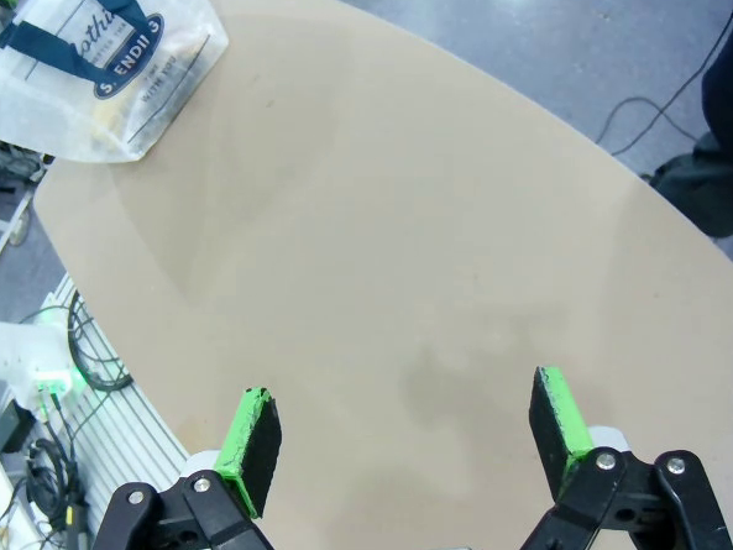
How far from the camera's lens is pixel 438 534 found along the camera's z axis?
0.33 metres

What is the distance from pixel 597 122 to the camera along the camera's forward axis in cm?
113.3

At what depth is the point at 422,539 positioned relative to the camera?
330 mm

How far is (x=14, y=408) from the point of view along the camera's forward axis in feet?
2.01

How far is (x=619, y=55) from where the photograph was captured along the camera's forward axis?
114.7 centimetres

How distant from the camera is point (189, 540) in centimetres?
8.7

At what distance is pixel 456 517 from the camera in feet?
1.07

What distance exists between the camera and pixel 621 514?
8.2cm

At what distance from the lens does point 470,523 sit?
1.054 ft
